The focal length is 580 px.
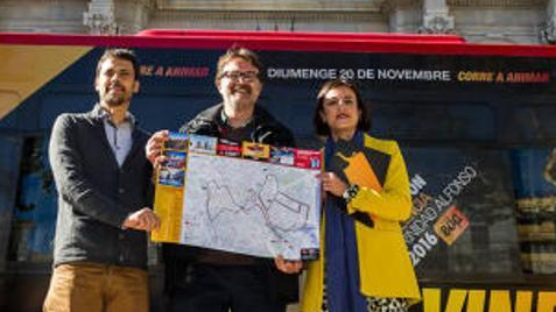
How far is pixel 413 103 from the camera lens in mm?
4512

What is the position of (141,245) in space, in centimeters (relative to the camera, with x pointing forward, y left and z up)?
(322, 76, -49)

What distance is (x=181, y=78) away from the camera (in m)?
4.52

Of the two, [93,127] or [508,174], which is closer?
[93,127]

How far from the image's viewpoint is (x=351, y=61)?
15.2 ft

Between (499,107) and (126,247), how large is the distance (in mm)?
3005

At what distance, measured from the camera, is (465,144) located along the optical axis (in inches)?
173

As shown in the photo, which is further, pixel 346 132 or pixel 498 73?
pixel 498 73

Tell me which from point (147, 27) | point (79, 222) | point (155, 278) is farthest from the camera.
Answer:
point (147, 27)

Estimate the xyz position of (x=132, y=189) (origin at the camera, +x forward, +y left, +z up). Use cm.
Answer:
(330, 83, -19)

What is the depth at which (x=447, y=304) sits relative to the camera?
4.00 meters

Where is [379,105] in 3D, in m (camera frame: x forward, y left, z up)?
(4.51, -0.78, 0.39)

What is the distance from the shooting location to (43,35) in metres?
4.44

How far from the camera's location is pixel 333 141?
11.6 ft

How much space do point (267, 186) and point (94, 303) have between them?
112cm

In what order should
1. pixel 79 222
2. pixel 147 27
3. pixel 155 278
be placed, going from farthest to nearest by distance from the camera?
pixel 147 27 > pixel 155 278 > pixel 79 222

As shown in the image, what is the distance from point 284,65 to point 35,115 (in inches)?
76.9

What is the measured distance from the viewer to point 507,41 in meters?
17.1

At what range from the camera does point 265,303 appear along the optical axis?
3.17m

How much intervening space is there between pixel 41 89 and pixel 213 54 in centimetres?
136

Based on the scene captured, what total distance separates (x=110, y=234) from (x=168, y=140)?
0.61 m

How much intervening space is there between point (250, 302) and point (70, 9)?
16110 mm
